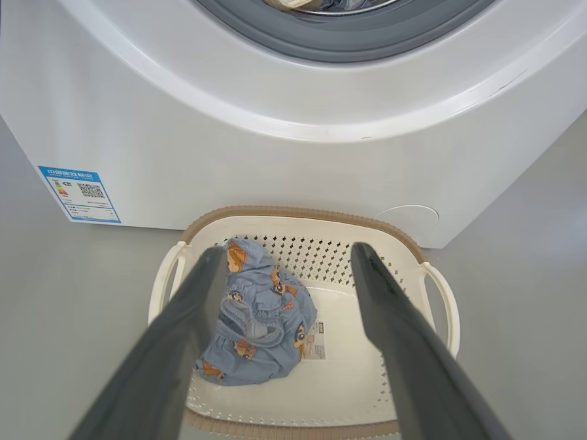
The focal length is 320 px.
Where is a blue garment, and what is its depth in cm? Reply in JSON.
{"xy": [263, 321], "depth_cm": 37.9}
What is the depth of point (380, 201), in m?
0.416
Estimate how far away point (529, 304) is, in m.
0.508
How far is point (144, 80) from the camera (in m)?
0.267
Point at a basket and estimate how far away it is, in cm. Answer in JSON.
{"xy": [299, 213], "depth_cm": 38.1}
